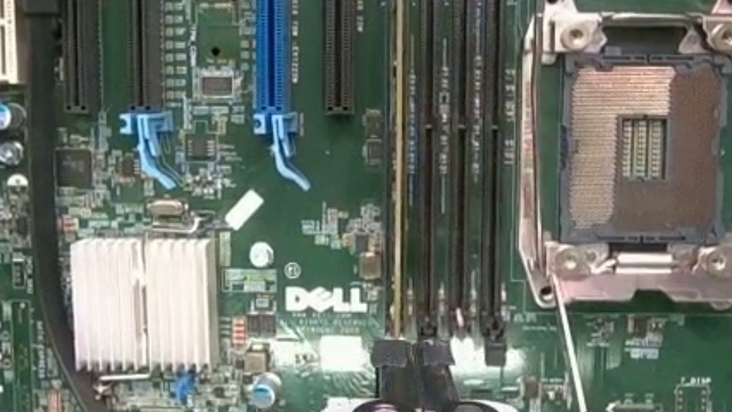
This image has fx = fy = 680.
the open CPU socket at pixel (643, 148)_width	5.1 centimeters
measured depth of the ram at pixel (399, 79)	20.8 centimeters
depth of the open CPU socket at pixel (643, 148)	21.3 centimeters
